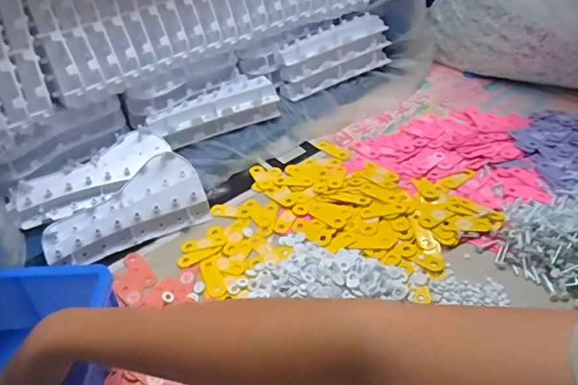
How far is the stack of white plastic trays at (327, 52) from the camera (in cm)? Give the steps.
Endpoints: (279, 73), (388, 28)
Actual span: about 22.8 cm
Apparent span = sqrt((388 - 279)^2 + (73 - 28)^2) = 118 px
Focal length: about 480 px
Distance from the camera = focal length * actual span / apparent span = 480 * 22.8 / 118 = 92.7 cm
